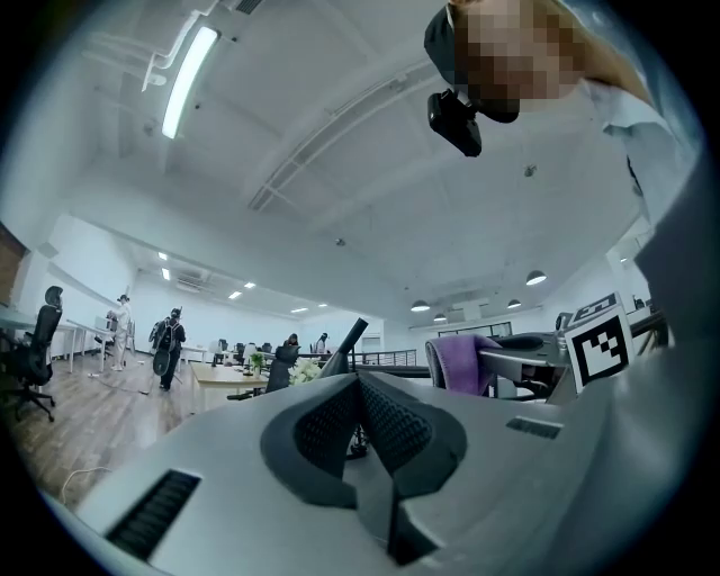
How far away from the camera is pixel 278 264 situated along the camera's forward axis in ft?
9.789

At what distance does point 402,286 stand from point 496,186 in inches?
161.50

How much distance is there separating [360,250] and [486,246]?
325.5 centimetres

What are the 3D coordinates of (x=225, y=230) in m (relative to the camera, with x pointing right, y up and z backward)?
(-2.145, 0.915, -2.229)

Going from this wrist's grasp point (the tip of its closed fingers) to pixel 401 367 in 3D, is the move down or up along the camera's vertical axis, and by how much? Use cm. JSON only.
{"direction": "down", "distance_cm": 50.5}

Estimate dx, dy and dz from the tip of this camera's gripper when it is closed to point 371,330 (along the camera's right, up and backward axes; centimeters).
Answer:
(44.7, -157.8, -618.4)

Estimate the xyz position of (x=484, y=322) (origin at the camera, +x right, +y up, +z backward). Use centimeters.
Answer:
(493.2, -139.7, -578.7)

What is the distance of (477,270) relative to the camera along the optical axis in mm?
4537

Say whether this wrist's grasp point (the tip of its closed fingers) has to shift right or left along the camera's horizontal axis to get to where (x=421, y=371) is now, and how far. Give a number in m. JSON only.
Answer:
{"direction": "right", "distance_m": 0.393}

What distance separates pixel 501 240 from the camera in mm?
3396

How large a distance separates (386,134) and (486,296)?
6427mm

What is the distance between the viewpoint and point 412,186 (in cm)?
251.1

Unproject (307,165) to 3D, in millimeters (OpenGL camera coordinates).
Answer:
(-766, 1789, -2134)

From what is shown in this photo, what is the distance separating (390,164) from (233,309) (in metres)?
7.015

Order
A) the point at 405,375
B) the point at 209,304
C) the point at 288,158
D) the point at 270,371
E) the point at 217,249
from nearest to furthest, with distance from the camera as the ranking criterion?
the point at 405,375
the point at 270,371
the point at 288,158
the point at 217,249
the point at 209,304

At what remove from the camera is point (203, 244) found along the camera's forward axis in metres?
1.953

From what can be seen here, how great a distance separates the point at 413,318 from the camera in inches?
276.32

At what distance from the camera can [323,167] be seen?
2.182 metres

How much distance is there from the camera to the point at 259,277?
2694mm

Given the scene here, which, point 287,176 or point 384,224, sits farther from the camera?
point 384,224

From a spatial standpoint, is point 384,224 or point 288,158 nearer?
point 288,158

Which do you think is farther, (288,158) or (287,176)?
(287,176)

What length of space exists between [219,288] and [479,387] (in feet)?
25.029

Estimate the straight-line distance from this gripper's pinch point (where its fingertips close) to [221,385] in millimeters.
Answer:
1854

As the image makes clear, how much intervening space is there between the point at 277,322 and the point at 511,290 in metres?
9.377

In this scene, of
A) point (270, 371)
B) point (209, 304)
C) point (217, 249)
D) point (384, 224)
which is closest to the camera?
point (270, 371)

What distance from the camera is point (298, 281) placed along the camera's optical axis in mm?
3307
